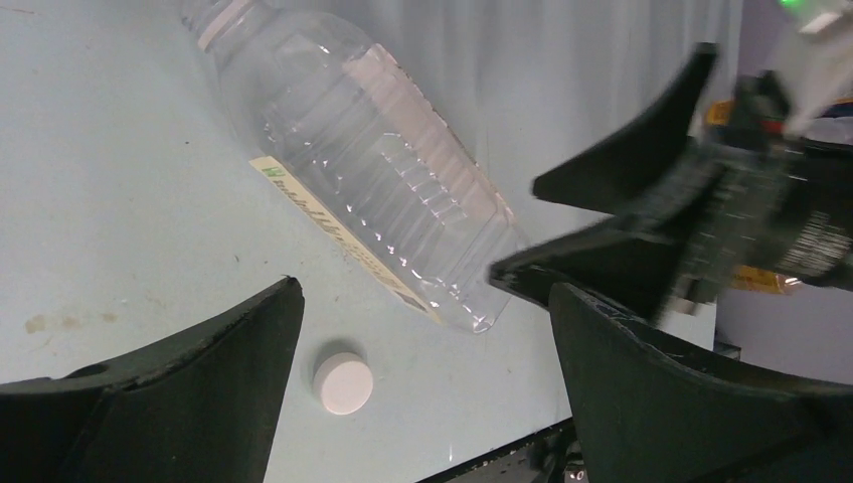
Q1. A caption banner slides in from one edge of the photo. From which edge, bottom or top, must it come to cover the white cap at (345, 376) before the bottle at (342, 130)?
A1. Bottom

Q2. Should a hand pushing the white cap at (345, 376) toward the gripper rest on its right side, camera's view?
A2. No

